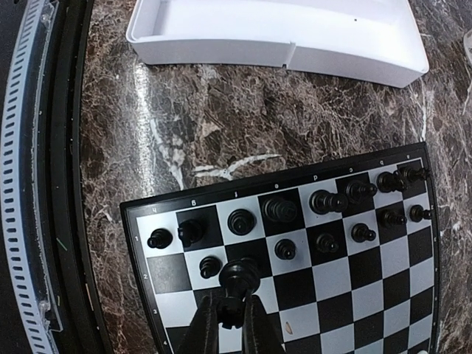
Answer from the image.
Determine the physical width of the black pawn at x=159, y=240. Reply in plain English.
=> The black pawn at x=159, y=240 is approximately 1.8 cm in width.
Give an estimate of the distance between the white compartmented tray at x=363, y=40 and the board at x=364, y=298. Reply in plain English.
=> The direct distance between the white compartmented tray at x=363, y=40 and the board at x=364, y=298 works out to 24.8 cm.
